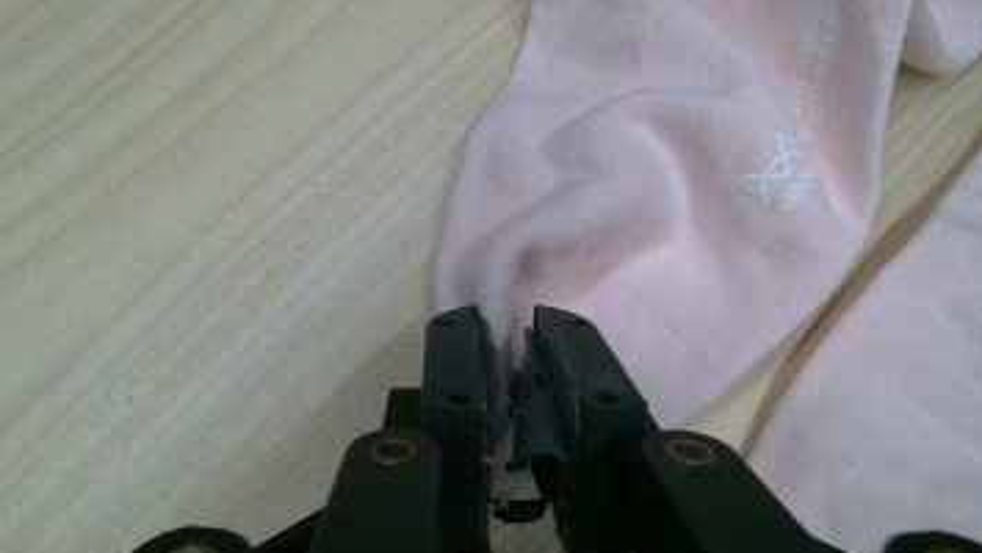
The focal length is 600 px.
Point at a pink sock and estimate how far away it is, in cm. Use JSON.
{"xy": [662, 205], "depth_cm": 10.2}
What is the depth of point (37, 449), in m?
0.11
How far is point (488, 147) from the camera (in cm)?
12.3
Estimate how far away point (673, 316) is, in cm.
10.0
